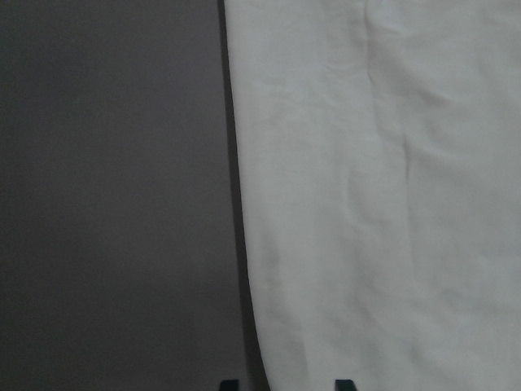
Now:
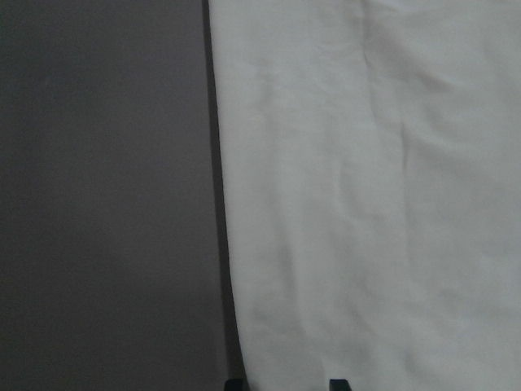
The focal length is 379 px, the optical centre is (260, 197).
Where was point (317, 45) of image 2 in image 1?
[325, 65]
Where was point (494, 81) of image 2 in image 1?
[488, 96]
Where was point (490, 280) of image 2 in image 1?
[488, 279]
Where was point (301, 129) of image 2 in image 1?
[312, 142]
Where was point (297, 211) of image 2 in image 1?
[309, 217]
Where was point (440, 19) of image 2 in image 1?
[438, 39]
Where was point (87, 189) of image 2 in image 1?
[118, 199]
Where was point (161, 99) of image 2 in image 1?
[184, 116]
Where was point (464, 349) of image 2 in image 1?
[465, 344]
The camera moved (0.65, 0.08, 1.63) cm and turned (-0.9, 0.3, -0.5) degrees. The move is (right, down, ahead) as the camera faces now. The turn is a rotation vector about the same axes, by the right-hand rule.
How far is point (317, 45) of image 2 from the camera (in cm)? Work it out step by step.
Match in image 1: (325, 65)
Lens distortion: small
Corrected for the turn = (325, 65) rotated by (0.9, -0.3, 0.5) degrees = (324, 59)
Shift in y = 59 - 45 = 14 px
Pixels from centre = 59 - 197 = -138 px
Depth = (focal length · move down - pixels from centre · move ahead) / shift = (379 · 0.08 - (-138) · 1.63) / 14 = (30.32 - (-224.94)) / 14 = 255.26 / 14 = 18.2 cm
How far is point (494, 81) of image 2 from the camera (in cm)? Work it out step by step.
Match in image 1: (488, 96)
Lens distortion: small
Corrected for the turn = (488, 96) rotated by (0.9, -0.3, 0.5) degrees = (487, 92)
Shift in y = 92 - 81 = 11 px
Pixels from centre = 92 - 197 = -105 px
Depth = (focal length · move down - pixels from centre · move ahead) / shift = (379 · 0.08 - (-105) · 1.63) / 11 = (30.32 - (-171.15)) / 11 = 201.47 / 11 = 18.3 cm
